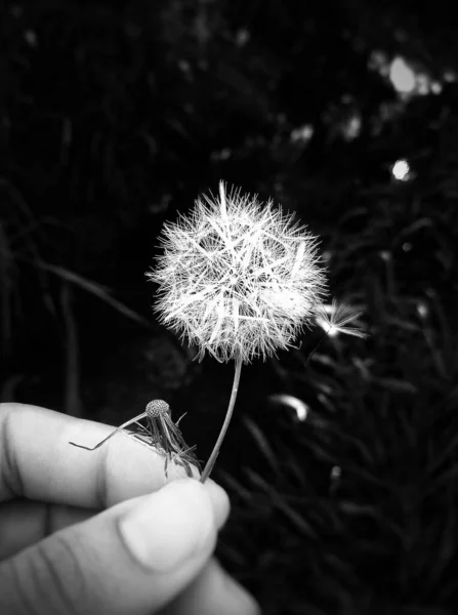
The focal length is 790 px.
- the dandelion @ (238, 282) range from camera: 137mm.
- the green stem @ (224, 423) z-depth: 130mm.
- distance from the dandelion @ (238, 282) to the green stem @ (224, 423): 24mm.
